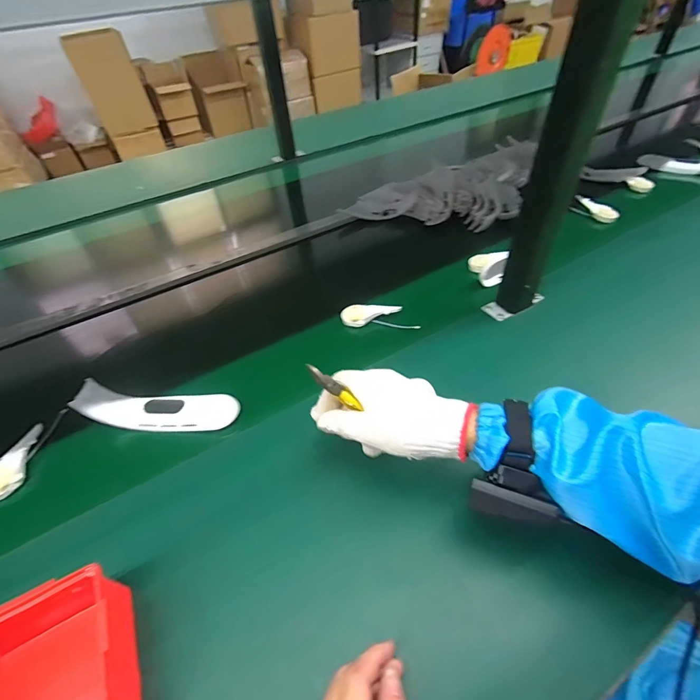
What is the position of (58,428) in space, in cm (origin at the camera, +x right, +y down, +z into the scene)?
(-41.4, 11.1, 52.0)

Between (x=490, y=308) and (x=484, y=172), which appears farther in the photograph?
(x=484, y=172)

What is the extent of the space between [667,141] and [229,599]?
1602 millimetres

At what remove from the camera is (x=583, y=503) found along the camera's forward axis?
28.6 cm

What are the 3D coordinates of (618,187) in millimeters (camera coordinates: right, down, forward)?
(663, -400, 902)

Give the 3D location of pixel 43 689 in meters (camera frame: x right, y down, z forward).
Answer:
(-0.270, 0.300, 0.323)

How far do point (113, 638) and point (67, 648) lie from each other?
119 millimetres

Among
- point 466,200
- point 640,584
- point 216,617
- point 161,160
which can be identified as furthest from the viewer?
point 161,160

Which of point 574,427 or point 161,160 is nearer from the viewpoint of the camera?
point 574,427

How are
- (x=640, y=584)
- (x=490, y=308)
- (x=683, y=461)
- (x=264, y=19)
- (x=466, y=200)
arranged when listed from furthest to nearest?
1. (x=264, y=19)
2. (x=466, y=200)
3. (x=490, y=308)
4. (x=640, y=584)
5. (x=683, y=461)

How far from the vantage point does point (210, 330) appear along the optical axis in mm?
977

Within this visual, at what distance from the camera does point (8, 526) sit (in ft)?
1.49

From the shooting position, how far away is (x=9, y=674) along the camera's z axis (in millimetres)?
311

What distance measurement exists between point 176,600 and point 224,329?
68.2cm

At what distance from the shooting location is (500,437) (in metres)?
0.31

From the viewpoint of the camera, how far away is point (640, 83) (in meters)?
2.02

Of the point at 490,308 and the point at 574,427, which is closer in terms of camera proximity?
the point at 574,427

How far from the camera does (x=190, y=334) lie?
3.105 ft

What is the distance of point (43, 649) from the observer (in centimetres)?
33.8

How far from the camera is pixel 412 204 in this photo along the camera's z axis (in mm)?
837

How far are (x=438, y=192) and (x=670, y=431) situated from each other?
28.14 inches

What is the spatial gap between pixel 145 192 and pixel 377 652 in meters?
2.58
